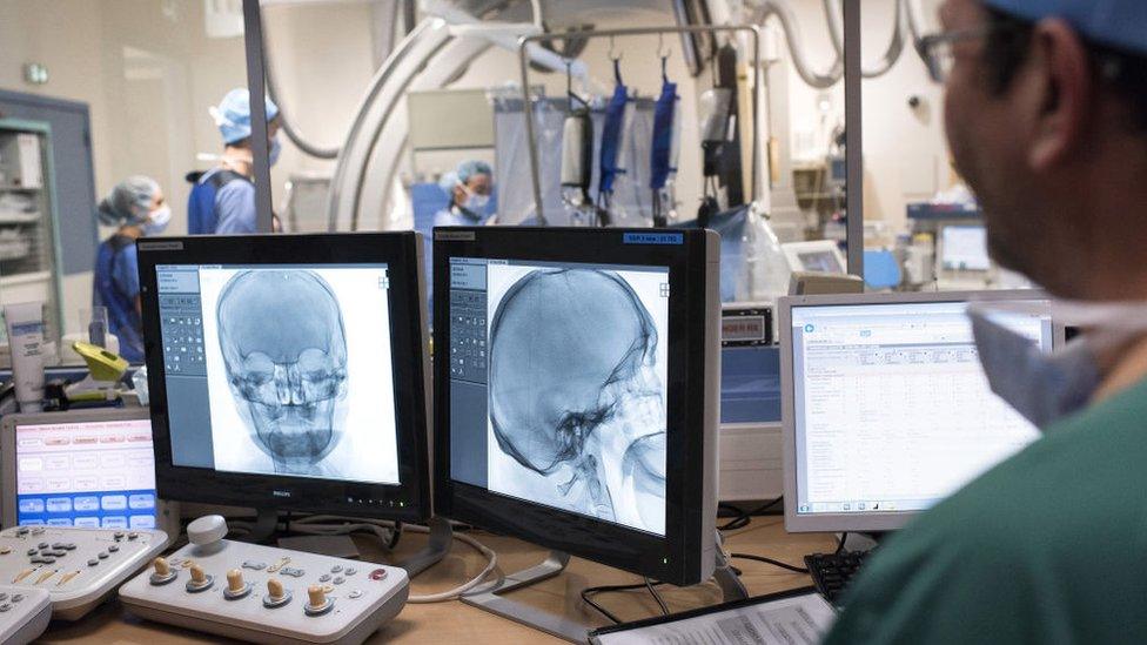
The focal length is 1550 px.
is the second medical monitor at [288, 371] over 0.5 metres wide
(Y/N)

N

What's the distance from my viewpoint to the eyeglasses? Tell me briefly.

About 1.05 metres from the camera.

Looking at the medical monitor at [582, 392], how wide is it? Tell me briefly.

It's about 0.38 metres across.

